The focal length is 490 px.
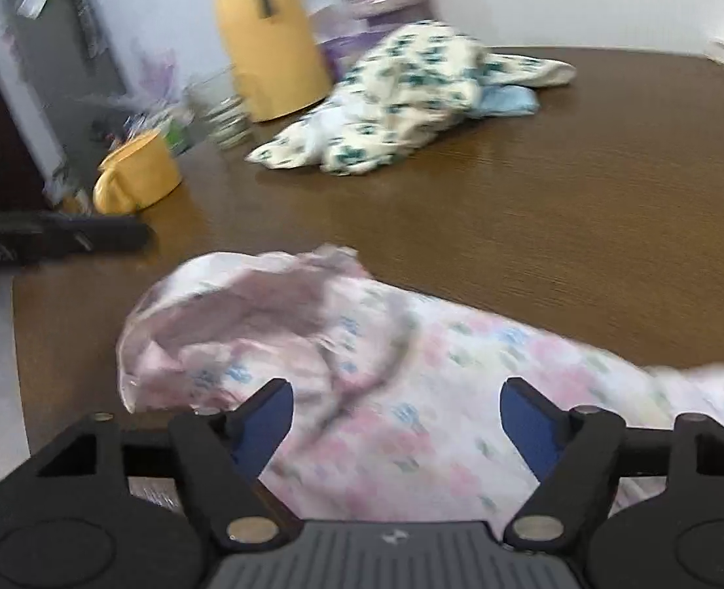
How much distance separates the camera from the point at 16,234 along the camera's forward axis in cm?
17.5

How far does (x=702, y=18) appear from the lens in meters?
0.438

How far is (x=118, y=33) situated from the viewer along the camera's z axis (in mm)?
2156

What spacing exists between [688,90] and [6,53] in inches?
183.34

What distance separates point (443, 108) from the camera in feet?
1.400

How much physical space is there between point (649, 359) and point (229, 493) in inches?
8.09

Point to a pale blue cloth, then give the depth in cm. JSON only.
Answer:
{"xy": [506, 101], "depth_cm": 45.5}

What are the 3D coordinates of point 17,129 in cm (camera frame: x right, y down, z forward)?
(-311.6, -140.3, 338.8)

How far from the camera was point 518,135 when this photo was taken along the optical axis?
0.425 m

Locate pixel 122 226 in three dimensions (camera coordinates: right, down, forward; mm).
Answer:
(-120, -32, 222)

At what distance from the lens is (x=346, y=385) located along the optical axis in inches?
8.27

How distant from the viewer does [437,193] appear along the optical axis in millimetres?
376

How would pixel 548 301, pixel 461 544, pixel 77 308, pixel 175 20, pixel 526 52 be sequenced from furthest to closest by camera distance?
1. pixel 175 20
2. pixel 526 52
3. pixel 77 308
4. pixel 548 301
5. pixel 461 544

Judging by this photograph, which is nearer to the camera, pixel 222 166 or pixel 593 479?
pixel 593 479

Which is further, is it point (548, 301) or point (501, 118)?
point (501, 118)

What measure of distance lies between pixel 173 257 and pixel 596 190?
0.360 meters

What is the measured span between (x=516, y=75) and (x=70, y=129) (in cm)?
286.2

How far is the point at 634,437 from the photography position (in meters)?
0.080
